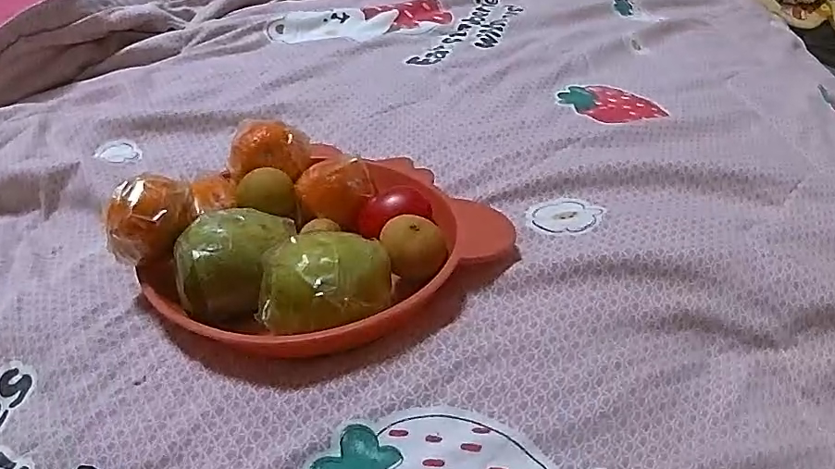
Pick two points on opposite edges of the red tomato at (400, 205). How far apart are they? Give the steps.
Physical size ≈ 3.2 cm
Opposite edges: (357, 223), (426, 196)
Size in the image = √((426 - 357)² + (223 - 196)²) = 74 px
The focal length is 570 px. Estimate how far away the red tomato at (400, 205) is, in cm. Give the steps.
Distance = focal length × physical size / size in the image = 570 × 3.2 / 74 = 24.6 cm
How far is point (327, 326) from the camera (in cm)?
19.4
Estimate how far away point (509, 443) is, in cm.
16.8
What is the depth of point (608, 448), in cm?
16.2
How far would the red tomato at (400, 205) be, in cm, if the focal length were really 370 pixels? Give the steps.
Distance = focal length × physical size / size in the image = 370 × 3.2 / 74 = 16.0 cm
